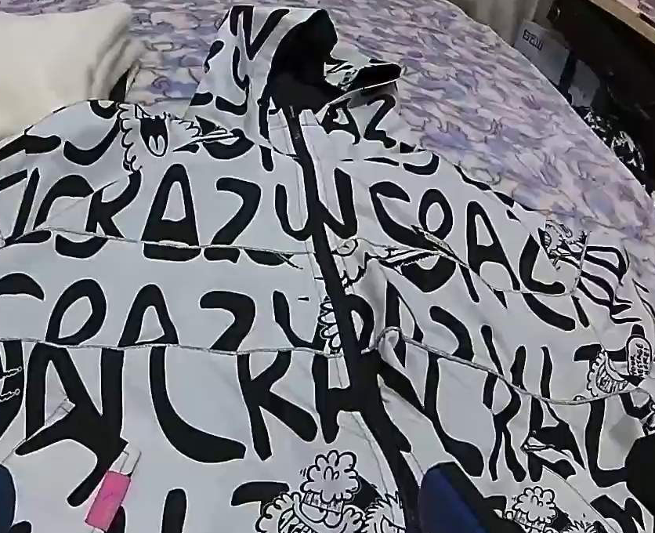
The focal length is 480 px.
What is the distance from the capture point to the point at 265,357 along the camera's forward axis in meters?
0.316

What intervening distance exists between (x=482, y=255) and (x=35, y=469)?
421 mm

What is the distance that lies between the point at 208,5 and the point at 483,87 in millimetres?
511

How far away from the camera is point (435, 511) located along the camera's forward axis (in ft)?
0.332

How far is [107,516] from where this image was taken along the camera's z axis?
209 millimetres

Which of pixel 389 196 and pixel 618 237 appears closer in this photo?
pixel 389 196

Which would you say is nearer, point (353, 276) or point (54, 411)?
point (54, 411)

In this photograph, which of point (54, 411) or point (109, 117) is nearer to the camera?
point (54, 411)

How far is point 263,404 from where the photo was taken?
0.932 feet

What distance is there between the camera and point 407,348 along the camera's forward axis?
326mm

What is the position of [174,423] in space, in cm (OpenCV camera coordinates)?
(-8.8, 9.2, 26.3)

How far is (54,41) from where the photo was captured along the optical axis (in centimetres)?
44.2

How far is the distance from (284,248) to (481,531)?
339mm

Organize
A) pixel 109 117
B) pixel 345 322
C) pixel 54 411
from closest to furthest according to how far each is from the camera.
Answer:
pixel 54 411 → pixel 345 322 → pixel 109 117

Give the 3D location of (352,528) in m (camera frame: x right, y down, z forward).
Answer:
(0.018, 0.129, 0.218)

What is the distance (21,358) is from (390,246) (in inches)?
11.83

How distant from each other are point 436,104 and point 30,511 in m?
0.699

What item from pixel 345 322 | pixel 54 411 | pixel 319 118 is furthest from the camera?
pixel 319 118

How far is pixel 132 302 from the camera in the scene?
324mm

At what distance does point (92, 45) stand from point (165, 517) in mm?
473

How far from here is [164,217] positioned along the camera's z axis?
387 millimetres

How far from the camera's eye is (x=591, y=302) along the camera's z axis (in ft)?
1.418

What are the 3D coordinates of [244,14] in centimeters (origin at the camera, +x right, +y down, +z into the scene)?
(-8.9, -33.2, 56.7)
